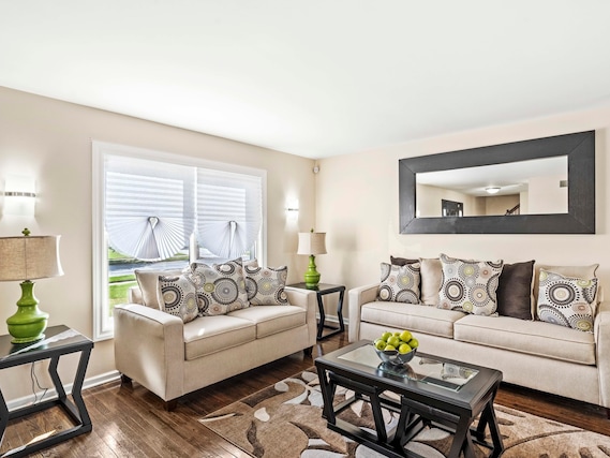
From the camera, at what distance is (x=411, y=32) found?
77.4 inches

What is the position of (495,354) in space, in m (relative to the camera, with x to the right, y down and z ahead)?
(1.56, 1.03, 2.90)

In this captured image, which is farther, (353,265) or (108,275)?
(353,265)

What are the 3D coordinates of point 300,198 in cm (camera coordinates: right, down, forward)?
(-6, -43, 506)

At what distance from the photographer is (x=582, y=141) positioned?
3.19m

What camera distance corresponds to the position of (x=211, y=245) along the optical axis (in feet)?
13.2

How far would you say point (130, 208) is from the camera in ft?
11.0

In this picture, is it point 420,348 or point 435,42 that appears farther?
point 420,348

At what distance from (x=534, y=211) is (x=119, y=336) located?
3.98 meters

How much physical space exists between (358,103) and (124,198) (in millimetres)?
2281

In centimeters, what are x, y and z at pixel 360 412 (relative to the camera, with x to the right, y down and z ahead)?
(39, 130, 252)

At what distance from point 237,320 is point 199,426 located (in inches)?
35.7

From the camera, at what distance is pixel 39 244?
2.37 m

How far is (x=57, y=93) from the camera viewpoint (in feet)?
9.14

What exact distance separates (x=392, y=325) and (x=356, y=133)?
2.08 m

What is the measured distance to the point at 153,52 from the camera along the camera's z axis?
2.15m

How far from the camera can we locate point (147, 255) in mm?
3454

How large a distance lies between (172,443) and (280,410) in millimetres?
745

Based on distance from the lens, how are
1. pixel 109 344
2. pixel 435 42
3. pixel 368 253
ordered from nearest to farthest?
pixel 435 42, pixel 109 344, pixel 368 253

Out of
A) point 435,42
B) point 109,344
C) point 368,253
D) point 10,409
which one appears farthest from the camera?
point 368,253

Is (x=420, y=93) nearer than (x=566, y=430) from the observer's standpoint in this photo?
No

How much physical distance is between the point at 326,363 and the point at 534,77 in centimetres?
247

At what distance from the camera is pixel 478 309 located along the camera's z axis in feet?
10.8
